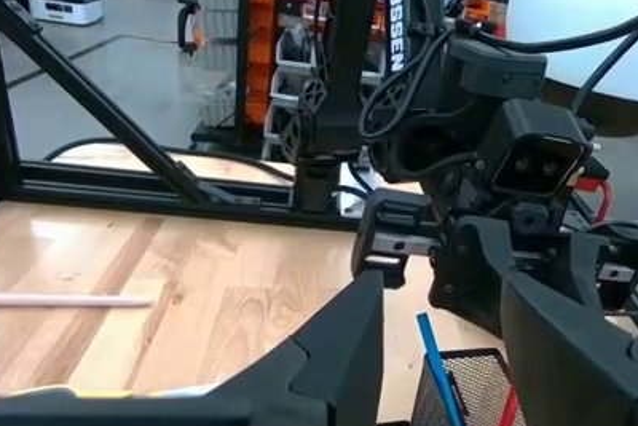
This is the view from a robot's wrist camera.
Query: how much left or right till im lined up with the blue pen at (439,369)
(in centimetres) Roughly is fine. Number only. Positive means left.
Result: -2
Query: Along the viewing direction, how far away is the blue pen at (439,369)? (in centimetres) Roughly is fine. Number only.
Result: 32
